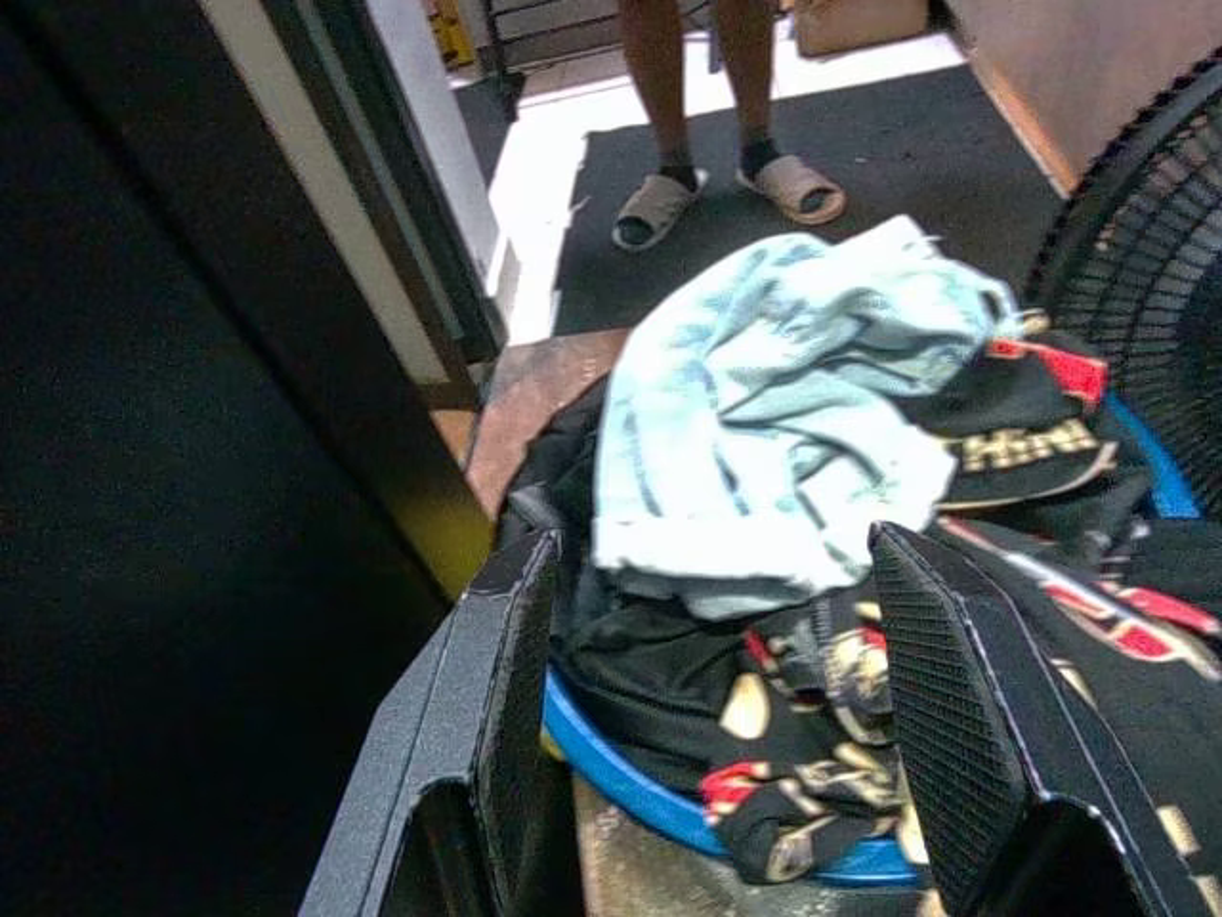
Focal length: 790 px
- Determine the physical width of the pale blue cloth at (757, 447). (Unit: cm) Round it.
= 16
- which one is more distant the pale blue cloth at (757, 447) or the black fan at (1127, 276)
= black fan
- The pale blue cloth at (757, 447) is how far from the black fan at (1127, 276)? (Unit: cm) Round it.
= 24
